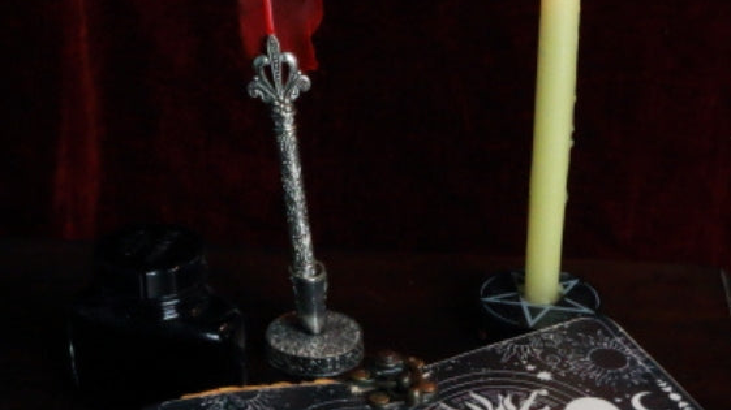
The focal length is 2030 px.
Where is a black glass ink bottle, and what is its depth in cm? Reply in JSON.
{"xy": [153, 320], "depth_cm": 66.4}
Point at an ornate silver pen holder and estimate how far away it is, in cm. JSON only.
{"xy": [310, 314], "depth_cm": 70.5}
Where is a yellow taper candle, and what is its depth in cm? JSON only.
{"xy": [554, 93], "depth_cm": 68.8}
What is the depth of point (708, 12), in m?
0.85
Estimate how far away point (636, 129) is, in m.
0.88
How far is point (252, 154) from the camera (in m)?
0.91
